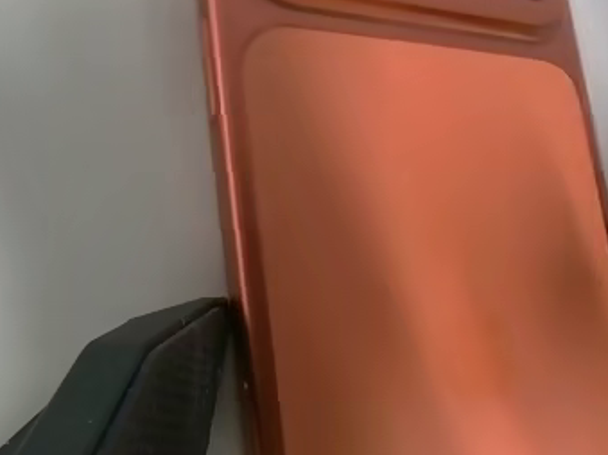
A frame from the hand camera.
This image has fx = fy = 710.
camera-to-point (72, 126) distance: 0.101 metres
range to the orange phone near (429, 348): 0.098 metres
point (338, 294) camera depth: 0.094 metres
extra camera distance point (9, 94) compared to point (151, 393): 0.027 metres
